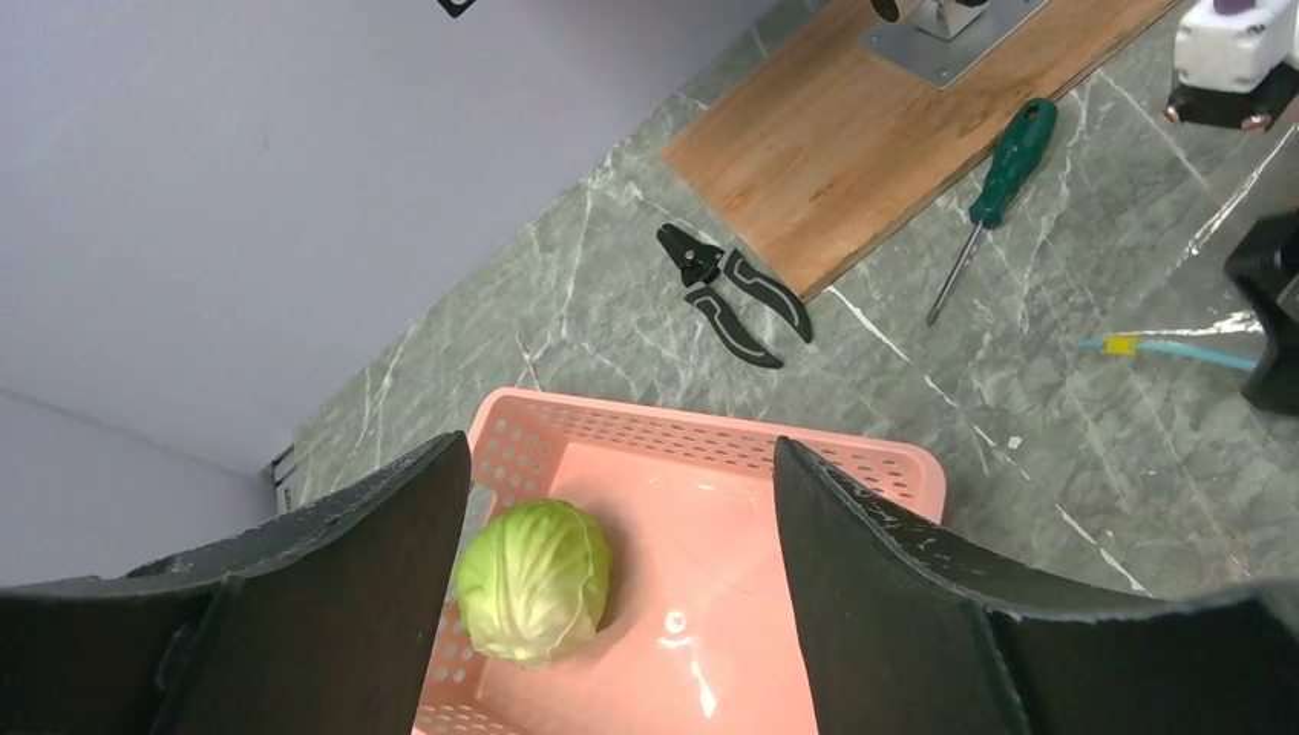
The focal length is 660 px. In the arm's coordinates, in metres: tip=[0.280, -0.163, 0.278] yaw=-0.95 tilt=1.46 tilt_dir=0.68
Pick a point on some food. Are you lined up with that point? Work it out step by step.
Food: at (529, 578)
Spot straight below the gripper: (868, 638)
Offset right in the image ≈ -0.167 m
Offset up in the image ≈ 0.033 m
Image right, in the arm's axes = (cos(yaw), sin(yaw)) = (cos(-0.95), sin(-0.95)) = (0.582, -0.813)
Image up, in the arm's axes = (-sin(yaw), cos(yaw)) = (0.813, 0.582)
Move = offset right × image right + offset up × image up = -0.167 × (0.582, -0.813) + 0.033 × (0.813, 0.582) = (-0.070, 0.155) m
Goal = tip + move = (0.280, -0.163) + (-0.070, 0.155) = (0.210, -0.008) m
Length of the move = √((-0.070)² + 0.155²) = 0.170 m
Lined up (within 0.02 m)? 0.170 ≥ 0.02, so no
